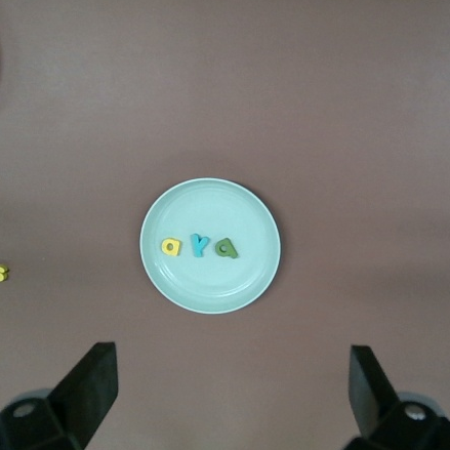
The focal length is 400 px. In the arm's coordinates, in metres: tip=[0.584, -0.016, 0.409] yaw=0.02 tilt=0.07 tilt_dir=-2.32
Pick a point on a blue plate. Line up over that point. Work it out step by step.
Blue plate: at (209, 238)
Spot straight below the gripper: (267, 203)
Gap right in the picture ≈ -0.084 m
Gap up in the picture ≈ -0.051 m
Picture right, in the arm's axes = (cos(yaw), sin(yaw)) = (cos(0.02), sin(0.02)) = (1.000, 0.020)
Picture up, in the arm's axes = (-sin(yaw), cos(yaw)) = (-0.020, 1.000)
Move = gap right × picture right + gap up × picture up = -0.084 × (1.000, 0.020) + (-0.051) × (-0.020, 1.000) = (-0.083, -0.053) m
Target = tip + move = (0.584, -0.016) + (-0.083, -0.053) = (0.501, -0.069) m
Distance to move = √((-0.083)² + (-0.053)²) = 0.098 m
Lined up before the move (within 0.02 m)? 0.098 ≥ 0.02, so no
